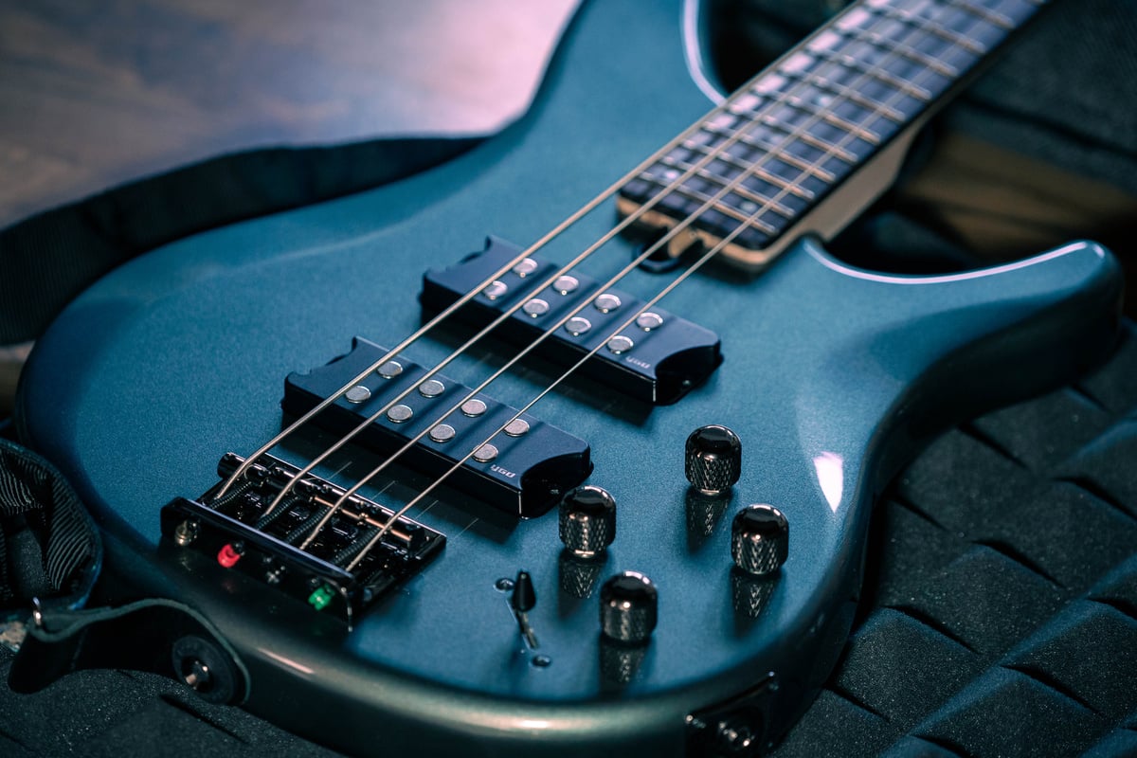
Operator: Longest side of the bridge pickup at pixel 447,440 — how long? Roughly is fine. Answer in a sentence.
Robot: In the real world, the longest dimension of the bridge pickup at pixel 447,440 is about 101 millimeters.
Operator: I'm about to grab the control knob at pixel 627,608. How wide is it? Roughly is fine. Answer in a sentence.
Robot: Edge to edge, the control knob at pixel 627,608 spans 16 millimeters.
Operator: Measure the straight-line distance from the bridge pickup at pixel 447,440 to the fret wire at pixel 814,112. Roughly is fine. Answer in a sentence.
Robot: From the bridge pickup at pixel 447,440 to the fret wire at pixel 814,112 it is 264 millimeters.
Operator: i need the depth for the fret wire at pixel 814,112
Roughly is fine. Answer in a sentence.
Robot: The depth of the fret wire at pixel 814,112 is 893 millimeters.
